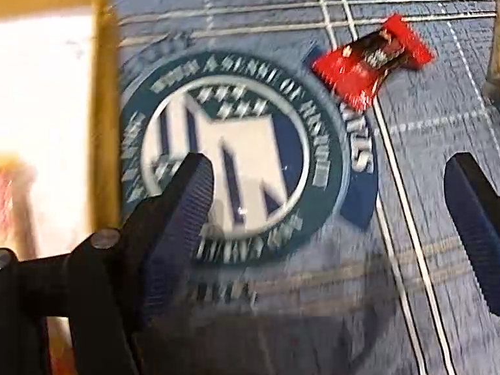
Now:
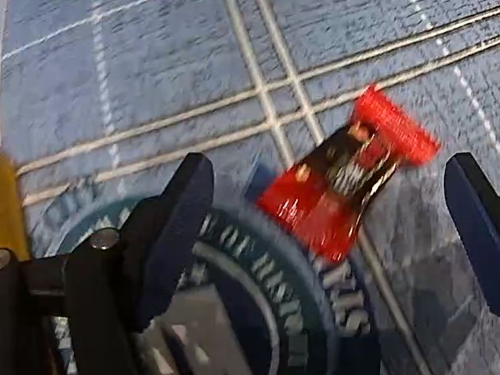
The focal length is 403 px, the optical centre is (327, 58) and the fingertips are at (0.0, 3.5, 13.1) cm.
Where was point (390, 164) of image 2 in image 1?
[402, 56]
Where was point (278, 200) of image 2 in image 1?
[325, 67]
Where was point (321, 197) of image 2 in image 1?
[357, 65]
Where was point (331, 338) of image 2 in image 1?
[346, 169]
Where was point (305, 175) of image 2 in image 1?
[348, 52]
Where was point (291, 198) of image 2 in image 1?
[335, 65]
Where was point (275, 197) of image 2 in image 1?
[323, 65]
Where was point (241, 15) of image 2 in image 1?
out of view
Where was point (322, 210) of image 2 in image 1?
[356, 73]
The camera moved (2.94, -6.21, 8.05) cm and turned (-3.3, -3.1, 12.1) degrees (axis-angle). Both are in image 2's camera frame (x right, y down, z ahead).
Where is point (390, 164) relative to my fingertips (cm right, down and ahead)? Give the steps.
Same point in image 1: (402, 56)
Lens distortion: small
With the camera's turn undone = (402, 56) rotated by (3.3, 3.1, -12.1) degrees = (420, 15)
Shift in y = 15 - 164 = -149 px
Pixels from centre = 15 - 58 = -43 px
Depth = (focal length · move down - pixels from centre · move ahead) / shift = (403 · (-6.21) - (-43) · 8.05) / (-149) = (-2502.63 - (-346.15)) / (-149) = -2156.48 / (-149) = 14.5 cm
Right of the camera = (x - centre x) · depth / focal length = (390 - 327) · 14.5 / 403 = 2.3 cm
Down from the camera = (y - centre y) · depth / focal length = (164 - 58) · 14.5 / 403 = 3.8 cm
Offset = (right, down, depth) - fingertips = (2.3, 3.8, 14.5) - (0.0, 3.5, 13.1) = (2.3, 0.3, 1.4) cm
Between the fingers? maybe
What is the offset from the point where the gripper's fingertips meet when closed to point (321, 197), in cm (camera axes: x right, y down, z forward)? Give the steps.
Same point in image 1: (357, 65)
Lens distortion: small
With the camera's turn undone = (357, 65) rotated by (3.3, 3.1, -12.1) degrees = (377, 33)
Shift in y = 33 - 197 = -164 px
Pixels from centre = 33 - 58 = -25 px
Depth = (focal length · move down - pixels from centre · move ahead) / shift = (403 · (-6.21) - (-25) · 8.05) / (-164) = (-2502.63 - (-201.25)) / (-164) = -2301.38 / (-164) = 14.0 cm
Right of the camera ≈ -0.2 cm
Down from the camera ≈ 5.0 cm
Offset = (right, down, depth) - fingertips = (-0.2, 5.0, 14.0) - (0.0, 3.5, 13.1) = (-0.2, 1.5, 0.9) cm
Between the fingers? maybe
